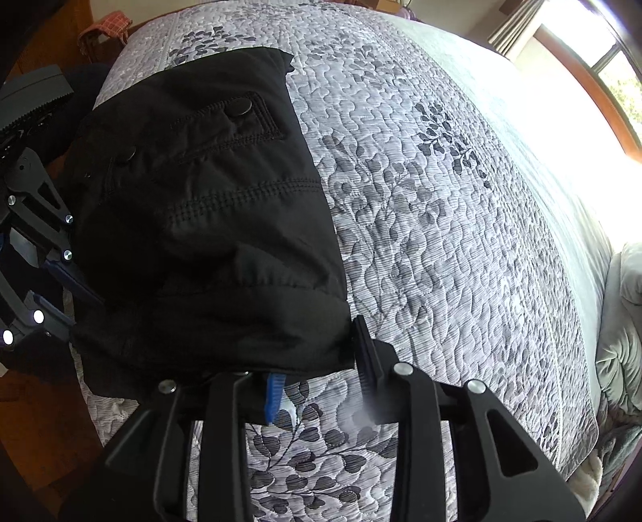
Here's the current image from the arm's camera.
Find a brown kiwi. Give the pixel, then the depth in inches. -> The camera can't see the brown kiwi from here.
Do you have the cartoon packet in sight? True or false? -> false
How far does the quilt located at (441, 201) lie from the point of view of this shot? [inches] -> 10.5 in
What's the distance from my viewpoint to the point at (493, 356)? [inches] -> 8.8 in
Estimate how far from the lens the pants located at (209, 209) is. [inches] -> 4.0 in
